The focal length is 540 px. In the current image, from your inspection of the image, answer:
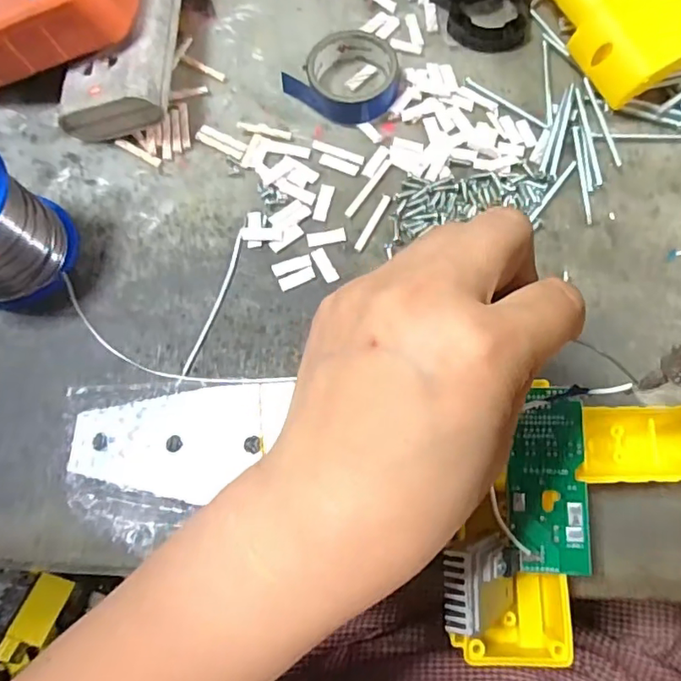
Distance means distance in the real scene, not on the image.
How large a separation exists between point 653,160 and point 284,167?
21.6 cm

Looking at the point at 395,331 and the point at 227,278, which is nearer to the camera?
the point at 395,331

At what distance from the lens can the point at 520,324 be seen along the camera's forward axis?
139 millimetres

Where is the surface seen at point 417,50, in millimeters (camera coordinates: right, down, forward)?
(49, -182, 328)

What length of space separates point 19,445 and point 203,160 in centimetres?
17.8

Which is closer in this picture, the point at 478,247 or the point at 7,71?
the point at 478,247

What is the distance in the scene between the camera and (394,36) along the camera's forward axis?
1.081 feet

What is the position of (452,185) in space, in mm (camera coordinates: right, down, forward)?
(64, -89, 300)

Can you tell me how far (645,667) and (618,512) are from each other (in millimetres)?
202

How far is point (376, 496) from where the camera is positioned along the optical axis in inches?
5.61

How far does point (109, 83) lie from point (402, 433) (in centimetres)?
26.2

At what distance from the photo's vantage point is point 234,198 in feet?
1.02

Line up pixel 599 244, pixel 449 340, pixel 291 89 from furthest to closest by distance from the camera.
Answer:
pixel 291 89
pixel 599 244
pixel 449 340

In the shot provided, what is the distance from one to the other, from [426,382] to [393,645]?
1.070 feet

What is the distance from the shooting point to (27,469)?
0.921 feet

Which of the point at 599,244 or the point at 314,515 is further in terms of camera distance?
the point at 599,244

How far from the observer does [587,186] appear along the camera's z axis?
29.5 cm

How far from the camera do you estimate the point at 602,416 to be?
0.25 meters

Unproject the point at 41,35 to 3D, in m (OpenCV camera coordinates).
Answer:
(-0.151, -0.157, 0.285)

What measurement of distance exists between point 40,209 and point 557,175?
27.8 centimetres

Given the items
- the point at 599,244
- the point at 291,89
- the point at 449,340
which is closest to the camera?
the point at 449,340

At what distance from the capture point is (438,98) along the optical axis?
316 millimetres

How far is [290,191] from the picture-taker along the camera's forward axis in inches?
12.07
